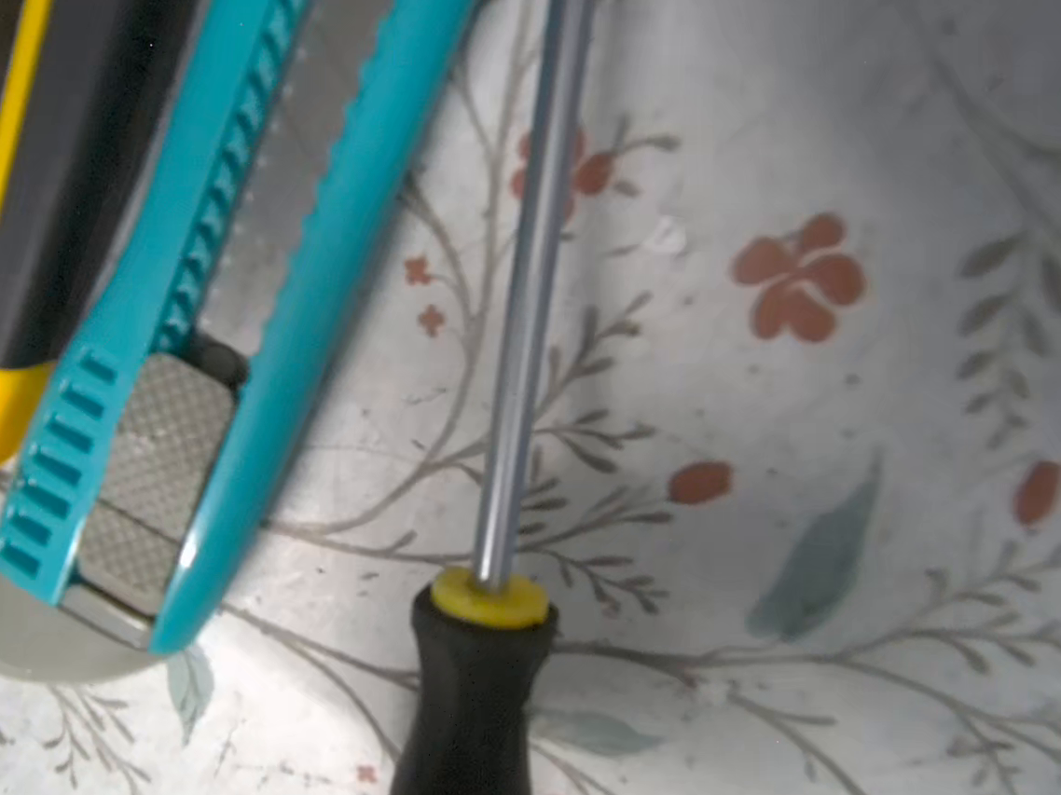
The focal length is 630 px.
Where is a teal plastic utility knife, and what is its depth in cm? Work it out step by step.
Pixel: (180, 394)
Edges: (136, 224), (349, 313)
Span in the image = √((349 − 136)² + (313 − 224)²) = 231 px
Real span ≈ 2.9 cm
Depth = focal length × real span ÷ span in the image = 630 × 2.9 ÷ 231 = 7.9 cm
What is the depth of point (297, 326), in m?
0.082
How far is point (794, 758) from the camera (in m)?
0.109
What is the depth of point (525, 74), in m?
0.082
